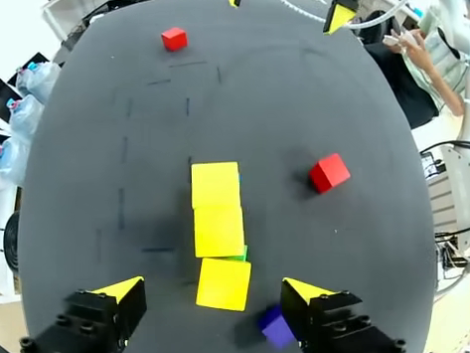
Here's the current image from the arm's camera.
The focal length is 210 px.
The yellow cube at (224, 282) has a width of 3.0 cm.
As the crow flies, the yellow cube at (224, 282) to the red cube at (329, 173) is 15.5 cm.
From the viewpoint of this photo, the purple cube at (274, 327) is 16.4 cm away.
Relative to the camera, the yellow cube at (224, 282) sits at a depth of 12.0 cm.
